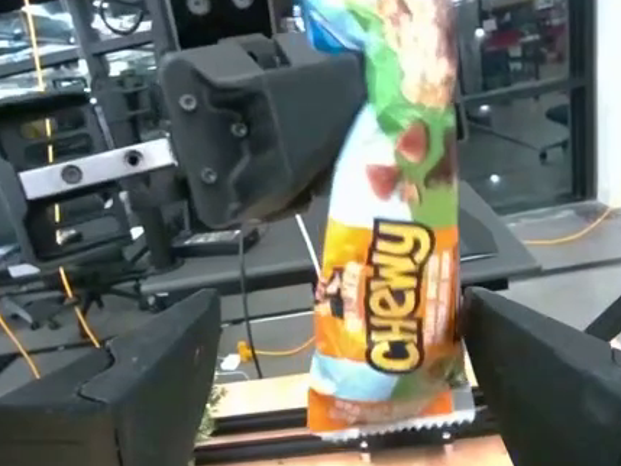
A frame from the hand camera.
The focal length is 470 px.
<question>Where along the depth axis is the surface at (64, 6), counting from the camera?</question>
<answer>Somewhere near 298.2 cm.</answer>
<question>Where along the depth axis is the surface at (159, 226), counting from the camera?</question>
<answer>Somewhere near 101.0 cm.</answer>
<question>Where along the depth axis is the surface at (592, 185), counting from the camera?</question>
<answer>Somewhere near 365.1 cm.</answer>
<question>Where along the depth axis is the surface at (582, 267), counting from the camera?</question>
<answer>Somewhere near 279.7 cm.</answer>
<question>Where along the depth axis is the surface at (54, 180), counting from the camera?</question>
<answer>Somewhere near 16.0 cm.</answer>
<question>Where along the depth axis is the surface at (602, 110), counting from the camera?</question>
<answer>Somewhere near 336.2 cm.</answer>
